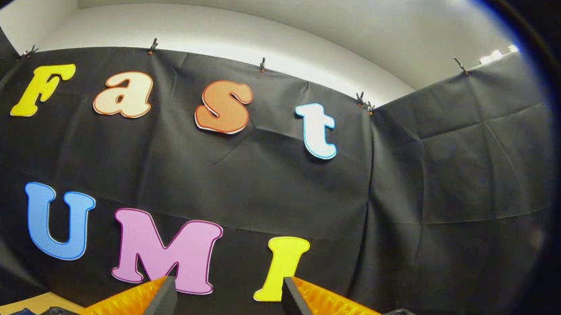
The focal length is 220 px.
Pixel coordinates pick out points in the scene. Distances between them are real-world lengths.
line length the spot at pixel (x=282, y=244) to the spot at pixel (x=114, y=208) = 22.6 inches
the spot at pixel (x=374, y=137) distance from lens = 39.6 inches
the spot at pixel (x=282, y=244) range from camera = 26.7 inches
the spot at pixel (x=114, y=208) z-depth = 20.5 inches
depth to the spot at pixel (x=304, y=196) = 30.0 inches
